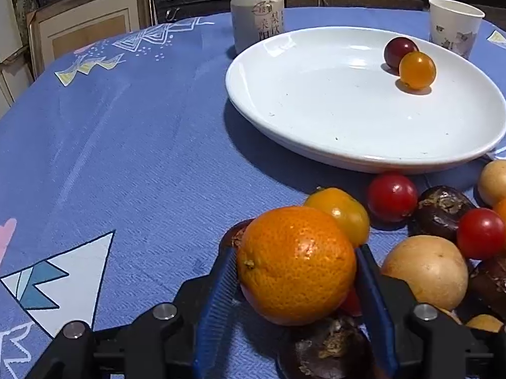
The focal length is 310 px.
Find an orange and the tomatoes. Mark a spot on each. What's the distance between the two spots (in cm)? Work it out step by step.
Orange: at (296, 265), depth ≈ 9.9 cm
Tomatoes: at (393, 195), depth ≈ 17.1 cm
Gap in the image plane ≈ 5.8 cm
Depth gap = 17.1 - 9.9 = 7.2 cm
Straight-line distance = √(gap in the image plane² + depth gap²) = √(5.8² + 7.2²) = 9.2 cm
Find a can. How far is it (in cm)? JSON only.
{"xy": [256, 17], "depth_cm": 32.2}
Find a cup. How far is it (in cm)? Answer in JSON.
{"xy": [454, 27], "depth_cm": 30.2}
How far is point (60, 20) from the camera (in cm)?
93.8
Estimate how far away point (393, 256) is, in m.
0.14
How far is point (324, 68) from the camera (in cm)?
32.3
